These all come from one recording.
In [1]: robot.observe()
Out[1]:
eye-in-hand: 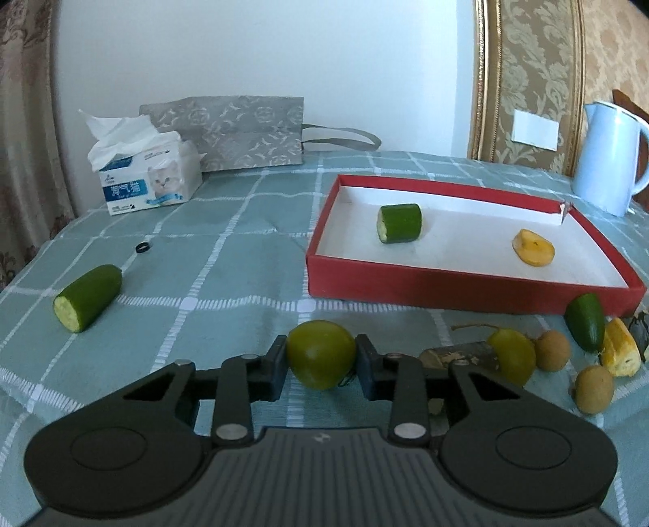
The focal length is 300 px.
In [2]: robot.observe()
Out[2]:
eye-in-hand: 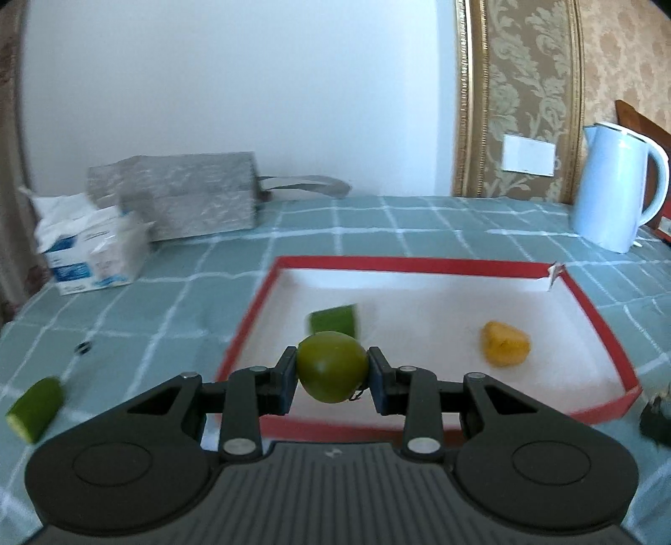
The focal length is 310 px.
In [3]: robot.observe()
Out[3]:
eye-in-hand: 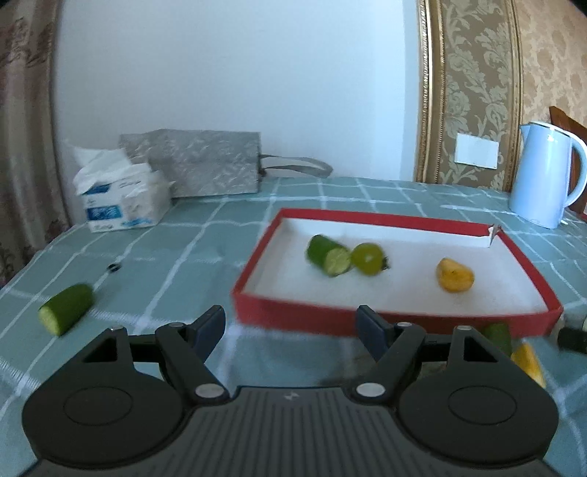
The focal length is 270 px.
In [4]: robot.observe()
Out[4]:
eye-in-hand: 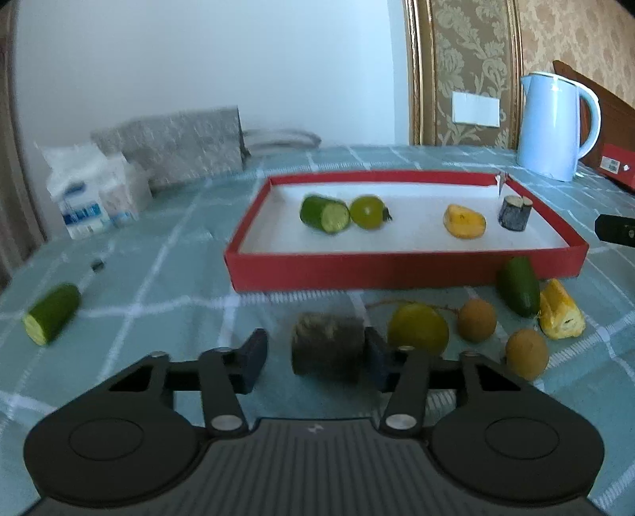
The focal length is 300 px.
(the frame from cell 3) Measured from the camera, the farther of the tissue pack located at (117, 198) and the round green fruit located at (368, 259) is the tissue pack.
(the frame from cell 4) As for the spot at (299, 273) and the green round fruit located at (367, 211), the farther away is the green round fruit located at (367, 211).
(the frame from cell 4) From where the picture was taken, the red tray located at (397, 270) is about 20cm away.
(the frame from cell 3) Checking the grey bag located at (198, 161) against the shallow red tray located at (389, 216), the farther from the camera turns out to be the grey bag.
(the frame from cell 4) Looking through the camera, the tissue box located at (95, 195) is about 33cm away.
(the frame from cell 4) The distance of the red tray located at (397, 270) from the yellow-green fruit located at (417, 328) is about 6cm.
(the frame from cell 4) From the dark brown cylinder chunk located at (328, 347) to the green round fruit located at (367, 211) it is 17cm.
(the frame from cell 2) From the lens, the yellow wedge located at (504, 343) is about 22cm away.
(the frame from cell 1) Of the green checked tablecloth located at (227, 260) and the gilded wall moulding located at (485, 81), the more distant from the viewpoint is the gilded wall moulding.
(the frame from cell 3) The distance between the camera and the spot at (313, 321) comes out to 20cm.
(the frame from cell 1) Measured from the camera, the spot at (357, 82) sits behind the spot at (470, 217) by 33cm.
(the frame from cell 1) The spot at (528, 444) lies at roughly 5cm from the camera.
